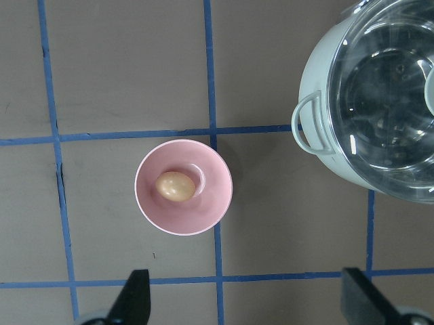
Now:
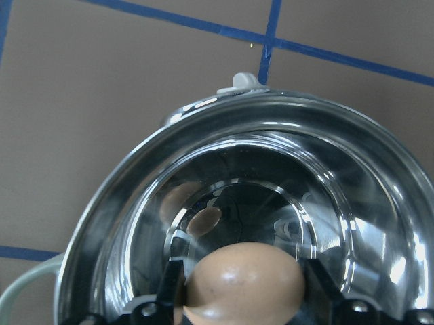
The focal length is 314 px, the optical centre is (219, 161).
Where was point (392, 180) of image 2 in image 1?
out of view
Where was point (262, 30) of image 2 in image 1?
out of view
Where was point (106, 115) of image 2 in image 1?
[294, 39]
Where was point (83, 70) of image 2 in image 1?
[278, 16]
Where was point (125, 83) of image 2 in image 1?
[302, 18]
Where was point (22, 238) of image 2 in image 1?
[263, 117]
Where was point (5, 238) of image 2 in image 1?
[255, 119]
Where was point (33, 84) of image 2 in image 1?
[253, 31]
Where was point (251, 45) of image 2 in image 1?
out of view
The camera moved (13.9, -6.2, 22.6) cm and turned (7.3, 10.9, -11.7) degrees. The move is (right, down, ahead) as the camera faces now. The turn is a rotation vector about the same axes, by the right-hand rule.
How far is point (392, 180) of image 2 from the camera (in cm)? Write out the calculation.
In image 1: out of view, so can't triangulate
Estimated depth ≈ 18.6 cm
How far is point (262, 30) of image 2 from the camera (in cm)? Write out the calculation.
In image 1: out of view, so can't triangulate
Estimated depth ≈ 27.5 cm
